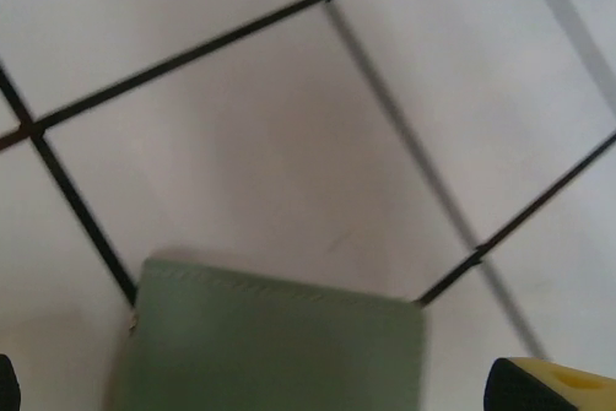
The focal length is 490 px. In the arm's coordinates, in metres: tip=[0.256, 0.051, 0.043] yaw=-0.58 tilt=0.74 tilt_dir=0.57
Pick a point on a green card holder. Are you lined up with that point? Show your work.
Green card holder: pixel (271, 378)
Spot straight below the gripper: (203, 359)
Gap right in the picture: about 0.019 m
Gap up in the picture: about -0.005 m
Picture right, in the arm's axes = (cos(yaw), sin(yaw)) = (cos(-0.58), sin(-0.58)) = (0.836, -0.548)
Picture up, in the arm's axes = (-sin(yaw), cos(yaw)) = (0.548, 0.836)
Move = gap right * picture right + gap up * picture up = 0.019 * (0.836, -0.548) + (-0.005) * (0.548, 0.836) = (0.013, -0.015) m
Goal = tip + move = (0.256, 0.051) + (0.013, -0.015) = (0.269, 0.036) m
Distance to move = sqrt(0.013^2 + (-0.015)^2) = 0.01985 m
Lined up (within 0.02 m)? 0.01985 < 0.02, so yes
